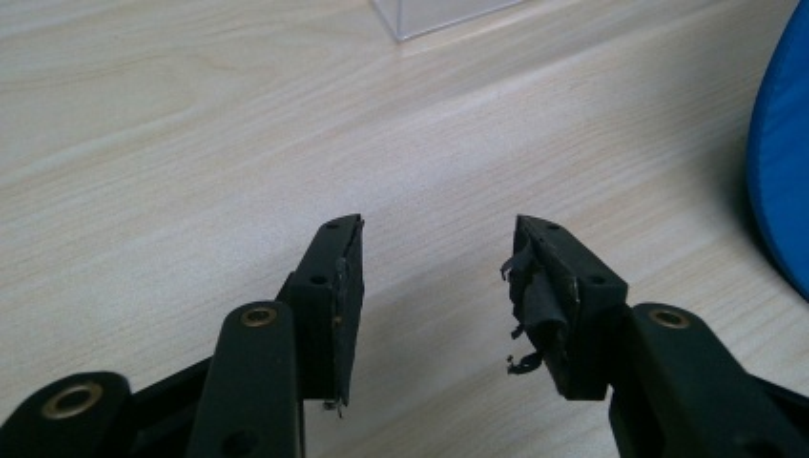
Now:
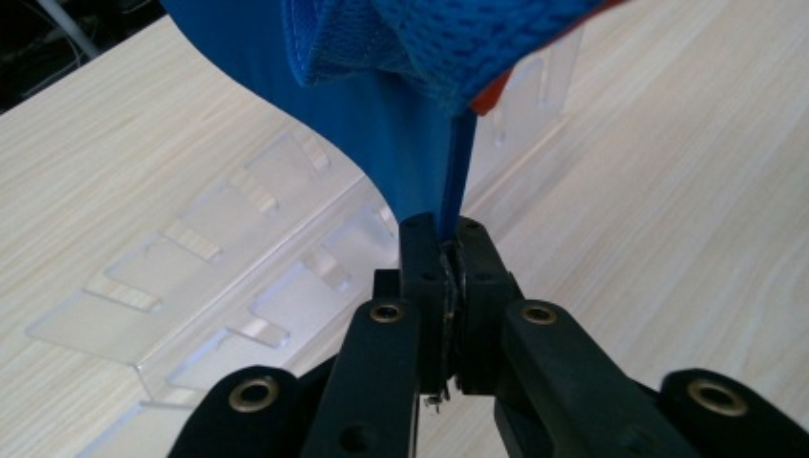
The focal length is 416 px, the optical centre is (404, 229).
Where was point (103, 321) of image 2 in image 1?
out of view
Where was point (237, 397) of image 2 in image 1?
on the gripper
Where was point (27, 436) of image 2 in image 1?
out of view
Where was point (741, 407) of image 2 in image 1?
on the gripper
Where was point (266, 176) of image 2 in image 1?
out of view
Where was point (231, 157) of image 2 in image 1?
out of view
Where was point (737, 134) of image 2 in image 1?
out of view
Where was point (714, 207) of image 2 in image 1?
out of view
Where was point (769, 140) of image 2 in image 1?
out of view
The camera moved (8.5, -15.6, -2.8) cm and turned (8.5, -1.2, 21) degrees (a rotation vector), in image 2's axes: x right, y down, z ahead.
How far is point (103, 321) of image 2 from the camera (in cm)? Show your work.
Match in image 1: out of view, so can't triangulate
Estimated depth ≈ 19.4 cm
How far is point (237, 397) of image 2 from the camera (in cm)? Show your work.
Match in image 1: it moves with the camera, so can't triangulate
Estimated depth ≈ 5.6 cm
